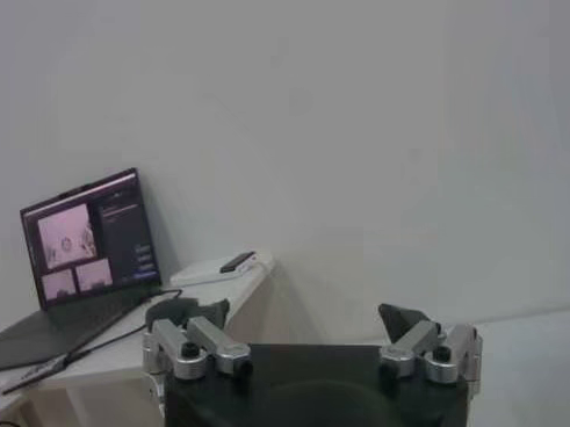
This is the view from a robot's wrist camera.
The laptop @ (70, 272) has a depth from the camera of 87.2 centimeters.
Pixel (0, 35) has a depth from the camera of 83.9 centimeters.
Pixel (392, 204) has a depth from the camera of 66.6 centimeters.
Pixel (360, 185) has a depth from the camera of 67.5 centimeters.
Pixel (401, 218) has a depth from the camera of 66.7 centimeters.
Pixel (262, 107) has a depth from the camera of 69.8 centimeters.
